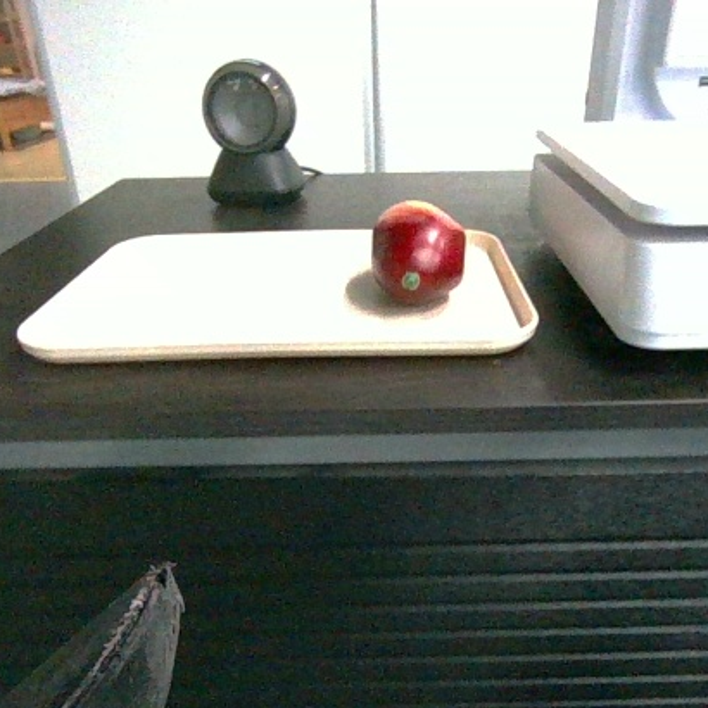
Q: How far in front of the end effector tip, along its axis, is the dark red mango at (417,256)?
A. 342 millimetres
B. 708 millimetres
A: A.
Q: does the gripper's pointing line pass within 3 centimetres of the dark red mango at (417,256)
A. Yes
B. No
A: B.
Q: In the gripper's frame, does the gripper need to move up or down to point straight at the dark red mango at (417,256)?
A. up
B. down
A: B.
